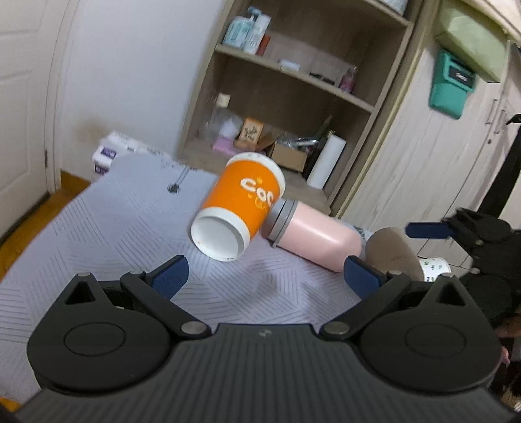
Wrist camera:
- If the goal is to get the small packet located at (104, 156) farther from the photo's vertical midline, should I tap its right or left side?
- right
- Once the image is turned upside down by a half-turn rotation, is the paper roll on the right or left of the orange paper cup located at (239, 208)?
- left
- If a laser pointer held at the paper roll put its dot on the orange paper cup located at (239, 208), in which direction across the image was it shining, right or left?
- left
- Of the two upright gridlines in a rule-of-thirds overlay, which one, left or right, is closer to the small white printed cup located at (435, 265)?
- right
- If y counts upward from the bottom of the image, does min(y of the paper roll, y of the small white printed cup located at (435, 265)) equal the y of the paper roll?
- no
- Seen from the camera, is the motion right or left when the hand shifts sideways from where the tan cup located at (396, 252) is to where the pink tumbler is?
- left
